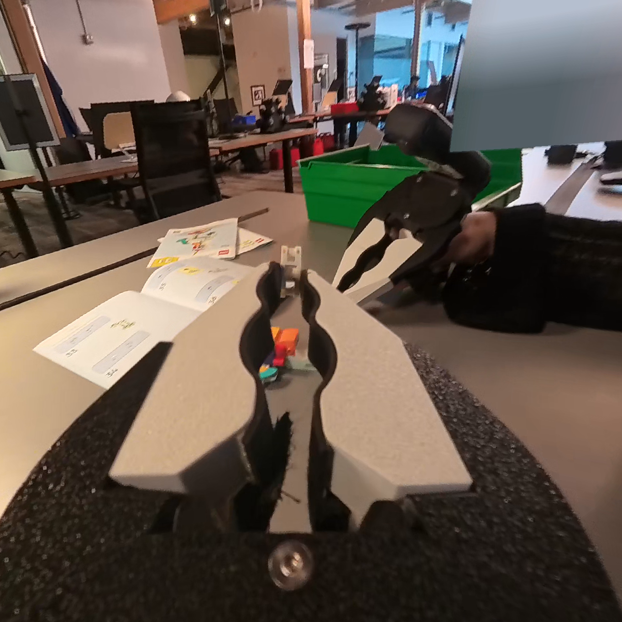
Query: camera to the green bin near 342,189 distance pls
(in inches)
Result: approx. 23.0 in
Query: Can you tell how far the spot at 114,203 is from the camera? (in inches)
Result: approx. 179.7 in
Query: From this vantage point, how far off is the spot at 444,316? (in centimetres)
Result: approx. 36.4 cm
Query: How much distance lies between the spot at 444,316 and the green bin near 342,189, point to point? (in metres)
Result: approx. 0.306 m
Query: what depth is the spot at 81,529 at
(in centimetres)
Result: approx. 5.5 cm
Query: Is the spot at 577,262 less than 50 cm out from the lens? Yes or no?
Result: yes
